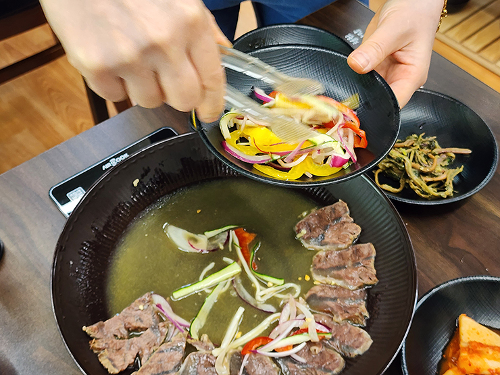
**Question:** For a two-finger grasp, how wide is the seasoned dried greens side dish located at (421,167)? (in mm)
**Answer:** 90 millimetres

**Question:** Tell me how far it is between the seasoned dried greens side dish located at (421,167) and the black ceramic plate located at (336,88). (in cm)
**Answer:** 14.3 centimetres

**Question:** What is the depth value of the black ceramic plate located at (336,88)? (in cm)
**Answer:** 41.9 centimetres

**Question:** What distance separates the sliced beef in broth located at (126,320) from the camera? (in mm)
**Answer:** 390 millimetres

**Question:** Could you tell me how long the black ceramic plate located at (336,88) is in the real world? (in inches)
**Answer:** 6.8 inches

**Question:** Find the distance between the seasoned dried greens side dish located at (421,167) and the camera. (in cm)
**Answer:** 49.2 centimetres

